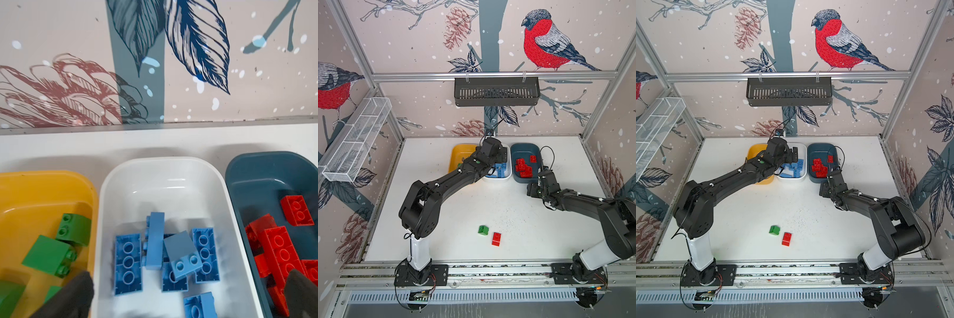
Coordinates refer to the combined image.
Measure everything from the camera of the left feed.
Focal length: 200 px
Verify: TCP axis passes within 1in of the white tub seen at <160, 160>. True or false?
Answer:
false
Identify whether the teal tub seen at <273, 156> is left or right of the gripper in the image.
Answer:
right
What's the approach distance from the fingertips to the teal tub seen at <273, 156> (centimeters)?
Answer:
23.6cm
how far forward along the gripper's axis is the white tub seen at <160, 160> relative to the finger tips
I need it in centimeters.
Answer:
19.4cm
